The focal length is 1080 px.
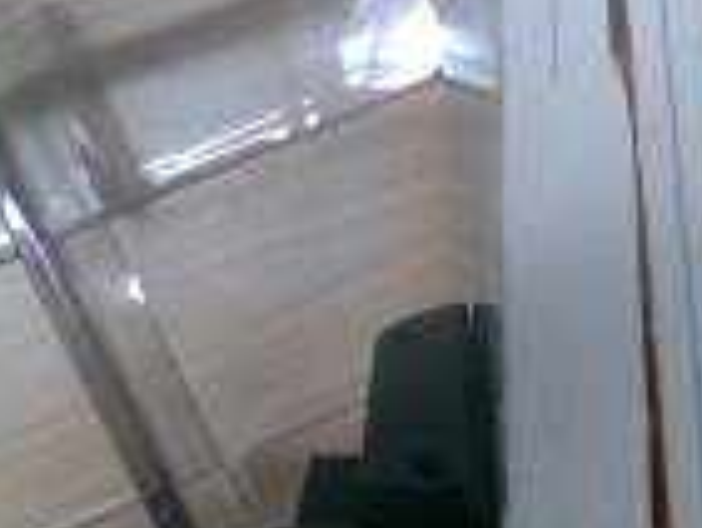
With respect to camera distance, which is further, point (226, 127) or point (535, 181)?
point (226, 127)

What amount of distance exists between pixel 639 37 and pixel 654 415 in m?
0.028

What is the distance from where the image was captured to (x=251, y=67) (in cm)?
23.3

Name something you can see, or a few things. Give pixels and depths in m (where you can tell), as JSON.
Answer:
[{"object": "clear plastic stand", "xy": [7, 161]}, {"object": "thin book", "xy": [594, 286], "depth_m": 0.075}]

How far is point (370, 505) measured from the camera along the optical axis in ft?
0.265

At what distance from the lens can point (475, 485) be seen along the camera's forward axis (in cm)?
8.3

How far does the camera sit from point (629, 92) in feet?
0.261

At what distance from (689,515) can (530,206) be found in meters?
0.024

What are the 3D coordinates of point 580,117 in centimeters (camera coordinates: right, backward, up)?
(1.7, -7.9, 1.1)

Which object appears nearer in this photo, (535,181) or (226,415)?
(535,181)

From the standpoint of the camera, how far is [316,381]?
0.228 meters

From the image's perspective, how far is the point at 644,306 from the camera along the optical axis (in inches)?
2.96

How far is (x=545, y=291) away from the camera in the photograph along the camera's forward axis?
0.075 metres

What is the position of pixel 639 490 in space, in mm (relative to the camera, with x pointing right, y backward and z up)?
(20, -71, -15)

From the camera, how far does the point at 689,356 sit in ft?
0.243

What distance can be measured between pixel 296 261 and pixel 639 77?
0.506 feet
